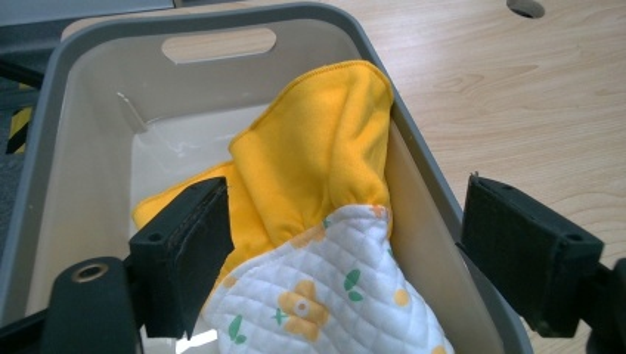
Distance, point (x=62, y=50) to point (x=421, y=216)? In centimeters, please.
23.1 centimeters
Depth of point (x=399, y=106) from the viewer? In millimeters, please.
184 millimeters
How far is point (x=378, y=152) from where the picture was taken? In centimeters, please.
16.6 centimeters
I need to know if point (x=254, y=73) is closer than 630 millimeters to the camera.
Yep
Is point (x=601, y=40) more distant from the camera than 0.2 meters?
Yep
